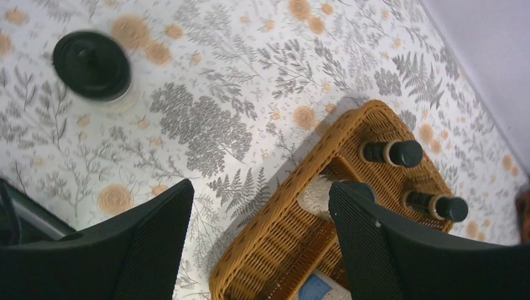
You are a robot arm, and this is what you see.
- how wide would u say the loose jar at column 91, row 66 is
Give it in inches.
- about 2.3 inches
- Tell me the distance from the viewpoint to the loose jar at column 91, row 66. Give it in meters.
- about 0.241 meters
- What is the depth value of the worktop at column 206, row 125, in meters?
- about 0.388 meters
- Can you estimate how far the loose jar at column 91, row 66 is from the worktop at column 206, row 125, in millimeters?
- about 169 millimeters
